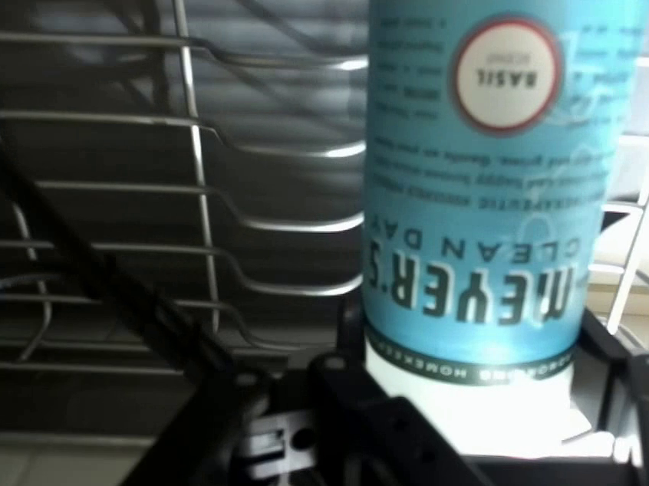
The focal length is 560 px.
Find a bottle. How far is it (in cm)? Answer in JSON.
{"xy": [504, 66], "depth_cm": 10.5}
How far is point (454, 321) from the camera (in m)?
0.127
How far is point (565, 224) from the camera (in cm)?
11.9
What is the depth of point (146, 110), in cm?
23.5
